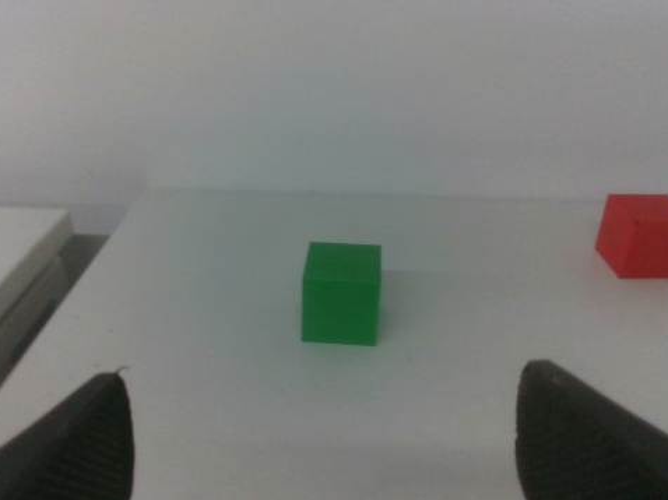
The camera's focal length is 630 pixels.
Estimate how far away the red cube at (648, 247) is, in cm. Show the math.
Real size ≈ 6.6 cm
Endpoints: (648, 194), (648, 277)
Apparent size = 277 − 194 = 83 px
Depth = focal length × real size ÷ apparent size = 630 × 6.6 ÷ 83 = 50.1 cm
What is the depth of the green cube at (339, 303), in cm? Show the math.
Real size ≈ 6.8 cm
Endpoints: (337, 342), (344, 244)
Apparent size = √((344 − 337)² + (342 − 244)²) = 98 px
Depth = focal length × real size ÷ apparent size = 630 × 6.8 ÷ 98 = 43.7 cm
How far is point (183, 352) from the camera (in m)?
0.415
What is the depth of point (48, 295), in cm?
55.6
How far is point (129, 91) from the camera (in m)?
0.606
